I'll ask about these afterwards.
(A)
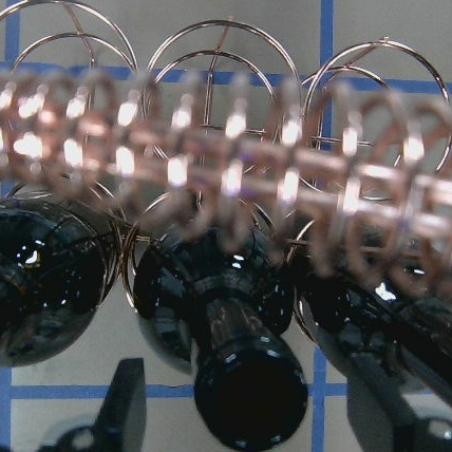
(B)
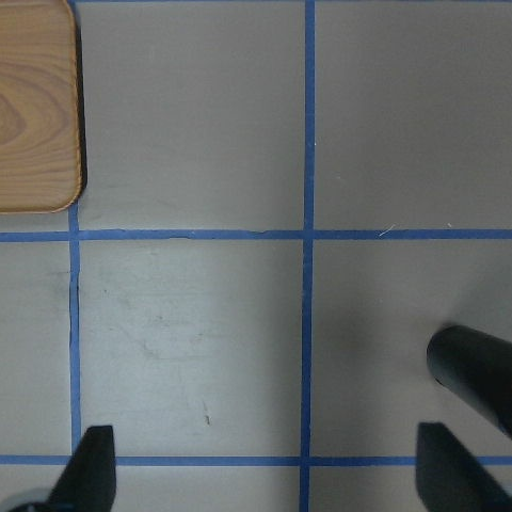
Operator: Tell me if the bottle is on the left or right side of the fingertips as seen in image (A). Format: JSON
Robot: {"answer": "left"}
